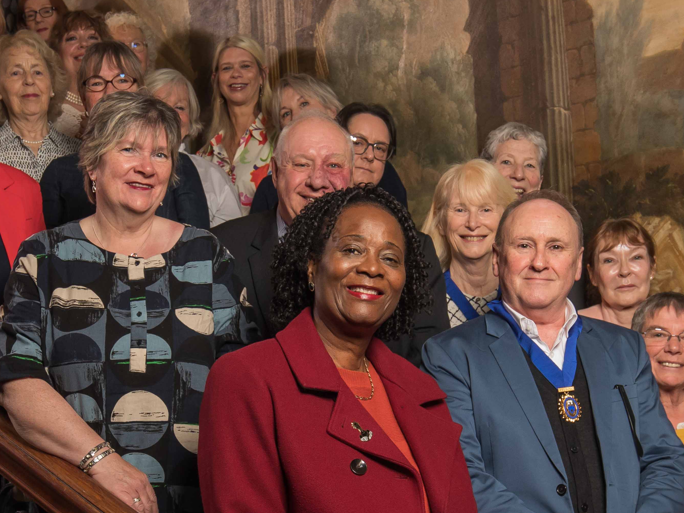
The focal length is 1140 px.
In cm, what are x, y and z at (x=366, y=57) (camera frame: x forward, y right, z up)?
(530, 11, 92)

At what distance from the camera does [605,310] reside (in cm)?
373

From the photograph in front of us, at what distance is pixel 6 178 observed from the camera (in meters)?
2.98

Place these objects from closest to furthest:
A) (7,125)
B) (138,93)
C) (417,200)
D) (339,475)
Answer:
1. (339,475)
2. (138,93)
3. (7,125)
4. (417,200)

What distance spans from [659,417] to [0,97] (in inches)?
87.8

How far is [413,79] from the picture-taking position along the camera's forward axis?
5110 millimetres

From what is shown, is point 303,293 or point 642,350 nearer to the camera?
point 303,293

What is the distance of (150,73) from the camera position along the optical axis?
13.8ft

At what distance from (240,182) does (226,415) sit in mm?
2604

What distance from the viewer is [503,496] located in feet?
8.41

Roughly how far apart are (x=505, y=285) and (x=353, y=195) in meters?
0.65

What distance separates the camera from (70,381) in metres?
2.39

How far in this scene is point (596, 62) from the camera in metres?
4.45

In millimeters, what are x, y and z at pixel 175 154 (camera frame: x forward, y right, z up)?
(2685, -395, 242)

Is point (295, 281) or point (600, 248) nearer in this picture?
point (295, 281)

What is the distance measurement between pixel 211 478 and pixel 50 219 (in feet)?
4.44

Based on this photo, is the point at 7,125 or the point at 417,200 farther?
the point at 417,200

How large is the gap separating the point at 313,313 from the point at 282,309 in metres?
0.13

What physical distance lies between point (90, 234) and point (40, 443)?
0.47m

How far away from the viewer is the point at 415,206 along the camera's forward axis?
5.15 m

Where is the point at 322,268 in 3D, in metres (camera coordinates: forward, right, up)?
(2.28, -0.04, -0.02)

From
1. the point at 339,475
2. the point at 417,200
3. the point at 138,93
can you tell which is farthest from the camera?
the point at 417,200

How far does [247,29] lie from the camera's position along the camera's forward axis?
5874 millimetres
